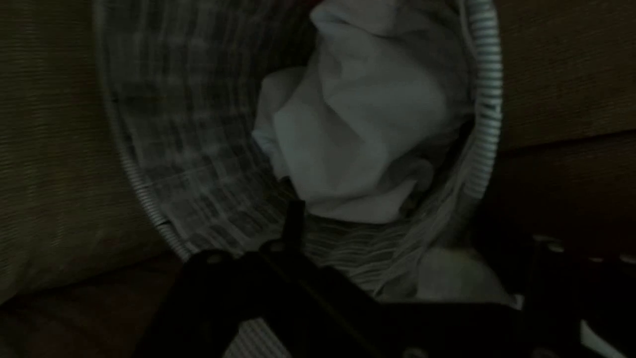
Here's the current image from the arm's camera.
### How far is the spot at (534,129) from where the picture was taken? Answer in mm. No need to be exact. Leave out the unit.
372

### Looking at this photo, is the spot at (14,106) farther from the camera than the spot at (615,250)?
No.

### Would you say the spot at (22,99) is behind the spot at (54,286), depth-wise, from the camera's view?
No.

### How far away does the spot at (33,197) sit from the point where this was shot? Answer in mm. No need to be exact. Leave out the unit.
315

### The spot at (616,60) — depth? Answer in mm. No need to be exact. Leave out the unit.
329

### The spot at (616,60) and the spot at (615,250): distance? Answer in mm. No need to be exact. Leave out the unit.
178

